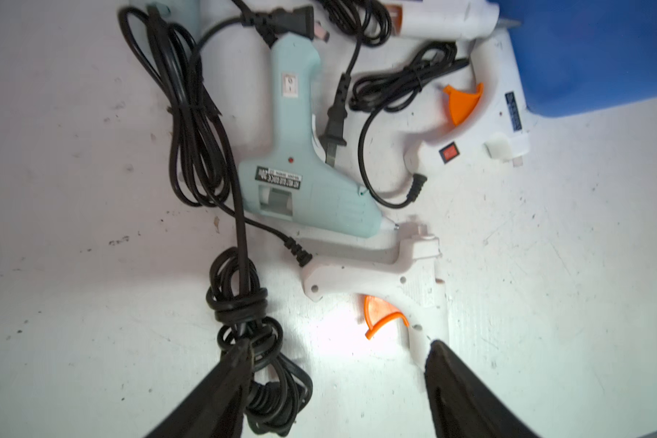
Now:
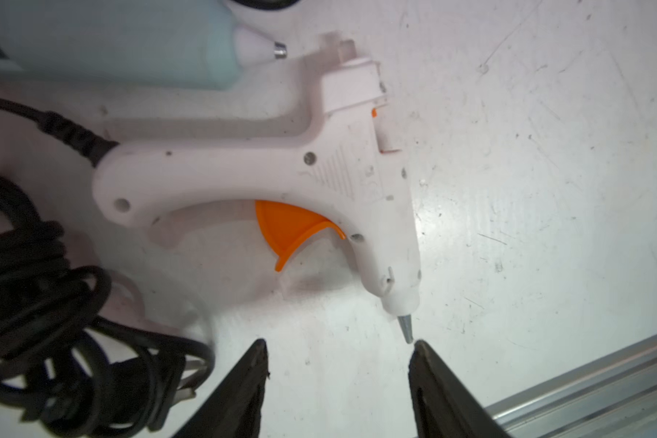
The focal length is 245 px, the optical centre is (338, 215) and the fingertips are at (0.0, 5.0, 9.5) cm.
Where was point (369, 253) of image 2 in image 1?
[422, 338]
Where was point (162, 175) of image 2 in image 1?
[337, 277]
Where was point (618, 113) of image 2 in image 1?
[560, 277]
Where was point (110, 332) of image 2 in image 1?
[280, 360]
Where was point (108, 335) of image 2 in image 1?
[278, 362]
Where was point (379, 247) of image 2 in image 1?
[428, 335]
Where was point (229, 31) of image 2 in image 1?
[380, 218]
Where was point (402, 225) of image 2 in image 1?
[442, 324]
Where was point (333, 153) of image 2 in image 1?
[414, 279]
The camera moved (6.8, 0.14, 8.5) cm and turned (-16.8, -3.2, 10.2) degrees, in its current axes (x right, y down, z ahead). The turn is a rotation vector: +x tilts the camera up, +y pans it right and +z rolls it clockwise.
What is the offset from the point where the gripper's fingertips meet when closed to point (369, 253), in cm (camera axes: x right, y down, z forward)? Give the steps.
In image 1: (422, 338)
Lens distortion: small
Without the rotation = (422, 338) rotated by (16.8, 3.2, -10.2) degrees = (443, 243)
Disparity in x = 443 − 369 = 74 px
Pixels from centre = 443 − 338 = 105 px
Depth = (focal length × move right − pixels from centre × move ahead) ÷ disparity = (245 × 6.8 − 105 × 8.5) ÷ 74 = (1666 − 892.5) ÷ 74 = 773.5 ÷ 74 = 10.5 cm
Right of the camera = (x − centre x) × depth ÷ focal length = (369 − 338) × 10.5 ÷ 245 = 1.3 cm
Down from the camera = (y − centre y) × depth ÷ focal length = (253 − 215) × 10.5 ÷ 245 = 1.6 cm
Offset = (right, down, depth) − fingertips = (1.3, 1.6, 10.5) − (0.0, 5.0, 9.5) = (1.3, -3.4, 1.0) cm
Is that point where the fingertips would close? no
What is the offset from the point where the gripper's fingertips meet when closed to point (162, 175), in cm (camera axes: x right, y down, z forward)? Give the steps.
In image 1: (337, 277)
Lens distortion: small
Without the rotation = (337, 277) rotated by (16.8, 3.2, -10.2) degrees = (355, 202)
Disparity in x = 355 − 162 = 193 px
Pixels from centre = 355 − 338 = 17 px
Depth = (focal length × move right − pixels from centre × move ahead) ÷ disparity = (245 × 6.8 − 17 × 8.5) ÷ 193 = (1666 − 144.5) ÷ 193 = 1521.5 ÷ 193 = 7.9 cm
Right of the camera = (x − centre x) × depth ÷ focal length = (162 − 338) × 7.9 ÷ 245 = -5.7 cm
Down from the camera = (y − centre y) × depth ÷ focal length = (175 − 215) × 7.9 ÷ 245 = -1.3 cm
Offset = (right, down, depth) − fingertips = (-5.7, -1.3, 7.9) − (0.0, 5.0, 9.5) = (-5.7, -6.3, -1.6) cm
Is that point where the fingertips would close? no
